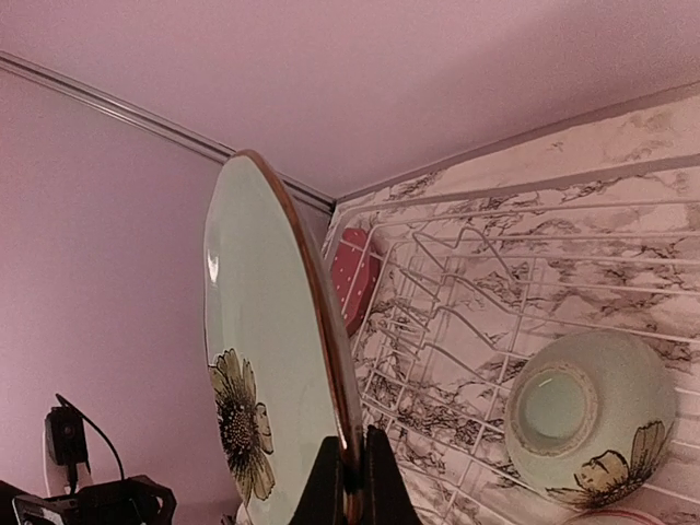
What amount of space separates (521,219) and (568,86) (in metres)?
0.14

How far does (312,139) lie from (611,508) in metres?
0.58

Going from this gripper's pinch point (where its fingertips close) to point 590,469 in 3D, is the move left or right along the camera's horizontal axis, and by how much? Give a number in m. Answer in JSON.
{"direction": "right", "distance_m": 0.126}

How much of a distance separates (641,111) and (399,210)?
13.91 inches

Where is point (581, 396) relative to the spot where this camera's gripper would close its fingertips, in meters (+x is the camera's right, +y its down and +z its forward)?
(0.120, 0.017, 0.061)

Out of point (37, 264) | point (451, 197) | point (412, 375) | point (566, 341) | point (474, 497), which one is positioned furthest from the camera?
point (37, 264)

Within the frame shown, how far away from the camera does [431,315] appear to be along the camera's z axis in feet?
1.32

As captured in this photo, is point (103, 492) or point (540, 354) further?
point (103, 492)

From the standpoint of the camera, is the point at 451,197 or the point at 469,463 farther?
the point at 451,197

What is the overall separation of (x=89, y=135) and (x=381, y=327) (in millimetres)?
638

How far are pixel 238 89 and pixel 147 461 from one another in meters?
0.69

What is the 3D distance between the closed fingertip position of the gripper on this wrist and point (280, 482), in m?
0.10

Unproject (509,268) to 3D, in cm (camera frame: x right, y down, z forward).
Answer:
(15.8, 0.8, 33.2)

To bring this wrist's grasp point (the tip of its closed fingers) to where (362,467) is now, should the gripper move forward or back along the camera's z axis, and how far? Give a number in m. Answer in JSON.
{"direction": "back", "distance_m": 0.017}

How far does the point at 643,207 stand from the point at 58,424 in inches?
20.54

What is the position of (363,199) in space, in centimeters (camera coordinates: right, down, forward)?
(3.9, -10.5, 64.9)

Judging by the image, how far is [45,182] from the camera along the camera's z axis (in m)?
0.55

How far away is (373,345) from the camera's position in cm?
47.3

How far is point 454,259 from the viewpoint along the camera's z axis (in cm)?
40.4

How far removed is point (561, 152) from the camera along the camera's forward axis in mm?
316

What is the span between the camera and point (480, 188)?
0.40m

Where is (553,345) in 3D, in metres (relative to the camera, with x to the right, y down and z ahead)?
(0.129, 0.052, 0.200)

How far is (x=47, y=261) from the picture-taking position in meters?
0.55

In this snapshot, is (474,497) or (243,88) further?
(243,88)

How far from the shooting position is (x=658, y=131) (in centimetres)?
22.4

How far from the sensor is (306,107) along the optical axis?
49.0 centimetres

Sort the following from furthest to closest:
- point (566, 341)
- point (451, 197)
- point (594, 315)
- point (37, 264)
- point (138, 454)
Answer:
point (138, 454) → point (37, 264) → point (451, 197) → point (594, 315) → point (566, 341)
